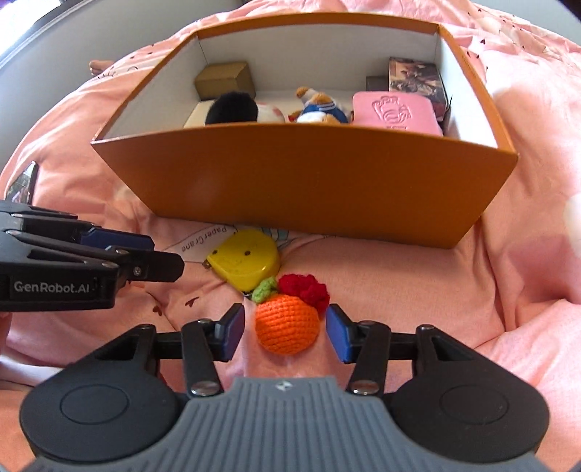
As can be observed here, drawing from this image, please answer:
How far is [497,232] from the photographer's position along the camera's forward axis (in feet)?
0.55

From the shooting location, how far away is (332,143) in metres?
0.13

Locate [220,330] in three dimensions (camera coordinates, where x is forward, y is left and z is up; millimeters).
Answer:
(99, 25, -32)

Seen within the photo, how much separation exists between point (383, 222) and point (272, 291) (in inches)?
3.75

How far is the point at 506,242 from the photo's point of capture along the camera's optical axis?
154mm

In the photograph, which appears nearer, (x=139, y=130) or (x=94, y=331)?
(x=94, y=331)

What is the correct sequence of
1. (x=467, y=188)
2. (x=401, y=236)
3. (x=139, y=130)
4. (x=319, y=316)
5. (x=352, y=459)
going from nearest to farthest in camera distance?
1. (x=352, y=459)
2. (x=467, y=188)
3. (x=319, y=316)
4. (x=401, y=236)
5. (x=139, y=130)

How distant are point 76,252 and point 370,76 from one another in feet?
1.10

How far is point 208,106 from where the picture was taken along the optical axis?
0.984 feet

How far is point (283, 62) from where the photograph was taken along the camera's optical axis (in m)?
0.29

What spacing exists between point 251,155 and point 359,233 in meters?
0.11

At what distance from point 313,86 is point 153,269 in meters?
0.31

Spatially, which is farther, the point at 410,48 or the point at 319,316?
the point at 410,48

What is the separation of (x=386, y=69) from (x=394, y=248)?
22.7 cm

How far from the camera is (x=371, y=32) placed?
0.23 meters

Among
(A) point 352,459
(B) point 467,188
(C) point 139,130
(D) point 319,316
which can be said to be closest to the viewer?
(A) point 352,459

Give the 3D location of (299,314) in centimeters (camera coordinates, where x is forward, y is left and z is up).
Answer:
(14.8, -0.8, -3.9)

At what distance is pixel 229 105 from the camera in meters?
0.17

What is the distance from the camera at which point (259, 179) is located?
0.580 ft

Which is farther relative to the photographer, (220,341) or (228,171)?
(228,171)

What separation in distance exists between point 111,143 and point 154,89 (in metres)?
0.11

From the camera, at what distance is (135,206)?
0.26 metres

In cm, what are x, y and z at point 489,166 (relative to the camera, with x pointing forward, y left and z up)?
(11.3, -11.1, 4.3)
